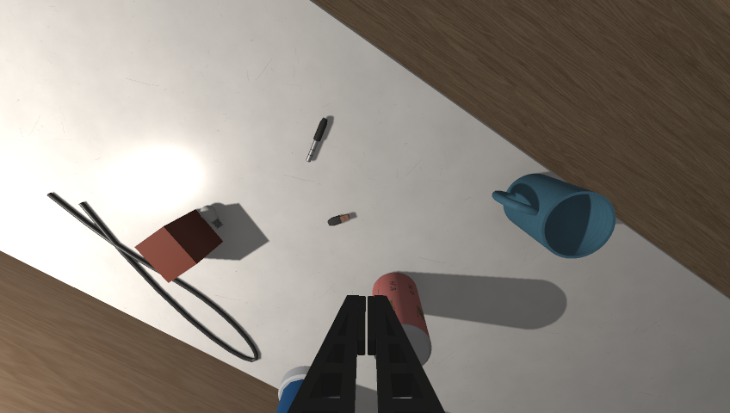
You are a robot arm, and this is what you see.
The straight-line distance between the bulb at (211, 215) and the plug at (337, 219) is 16.9 cm.
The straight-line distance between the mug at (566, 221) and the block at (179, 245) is 47.6 cm.
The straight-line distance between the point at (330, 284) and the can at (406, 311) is 14.0 cm.
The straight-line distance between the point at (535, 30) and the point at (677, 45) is 44.2 cm.
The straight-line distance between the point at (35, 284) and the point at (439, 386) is 81.8 cm.
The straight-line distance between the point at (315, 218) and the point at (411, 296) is 16.6 cm.
